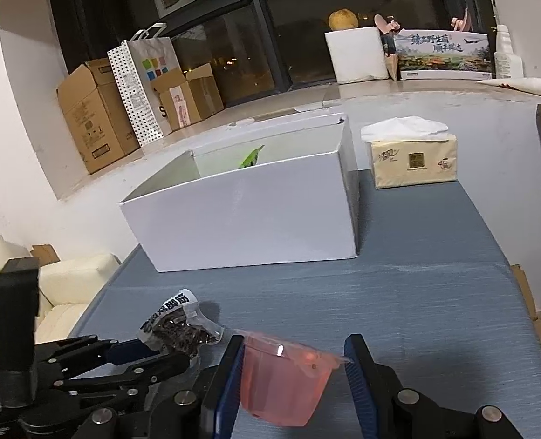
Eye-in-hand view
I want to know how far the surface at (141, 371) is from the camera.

0.169 m, roughly.

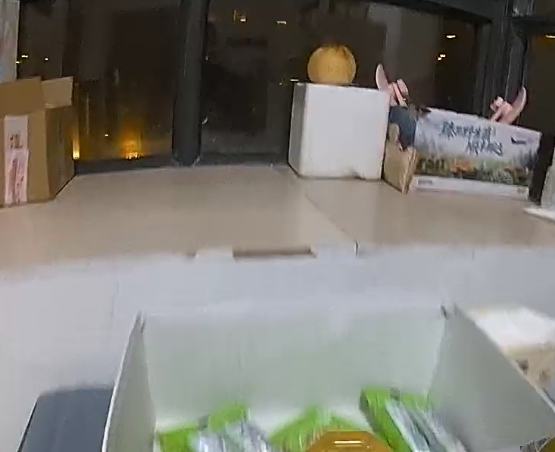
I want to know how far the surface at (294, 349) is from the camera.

0.405 m, roughly.

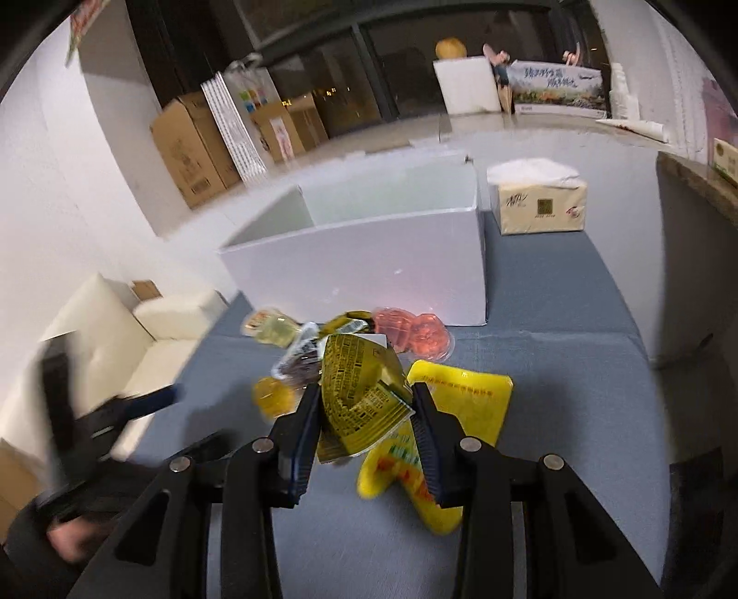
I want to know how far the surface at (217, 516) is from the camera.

0.183 m, roughly.

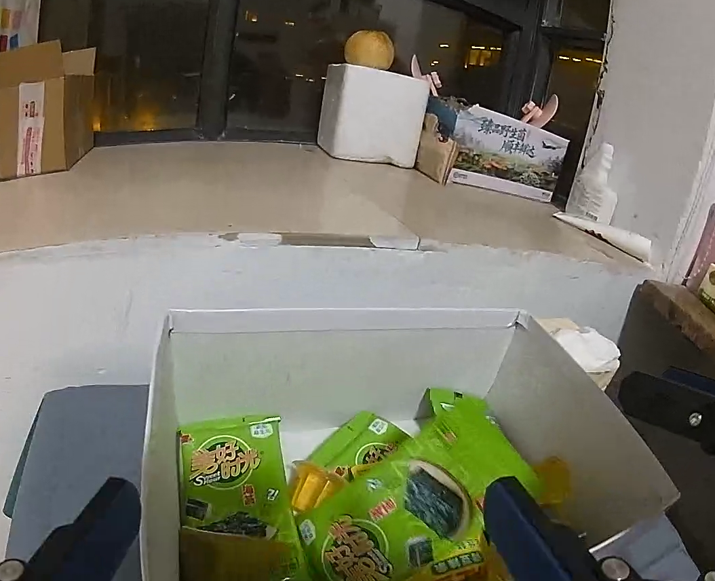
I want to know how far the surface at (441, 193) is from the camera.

0.643 m, roughly.

